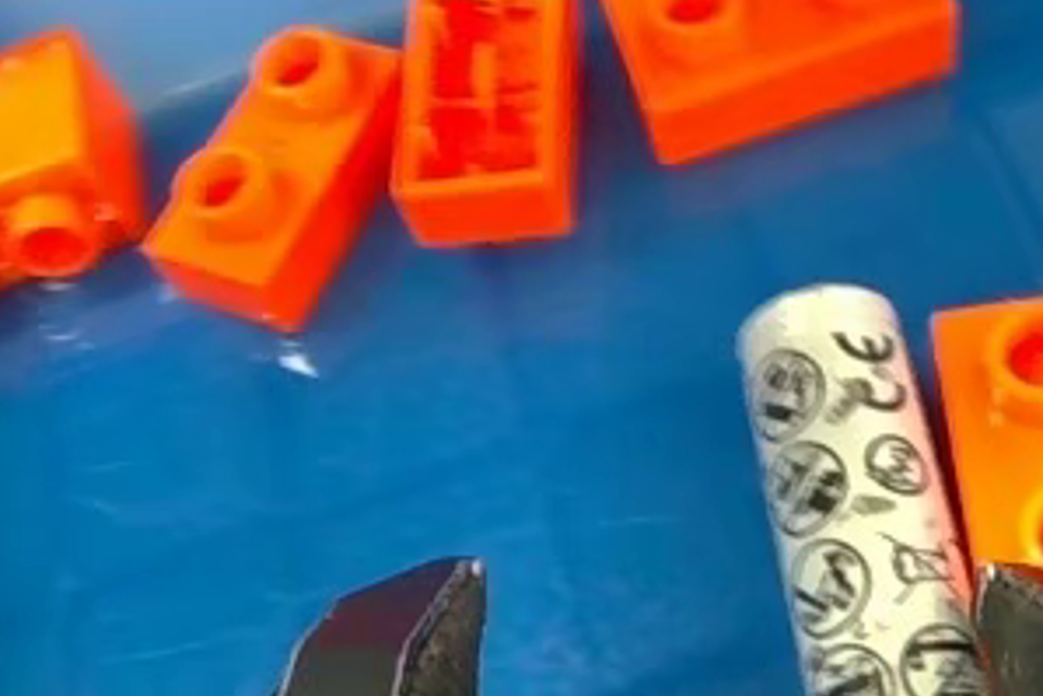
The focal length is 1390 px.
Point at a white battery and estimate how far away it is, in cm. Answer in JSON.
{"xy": [873, 561], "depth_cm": 11.4}
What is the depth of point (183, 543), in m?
0.149
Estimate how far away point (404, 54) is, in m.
0.159
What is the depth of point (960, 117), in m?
0.147
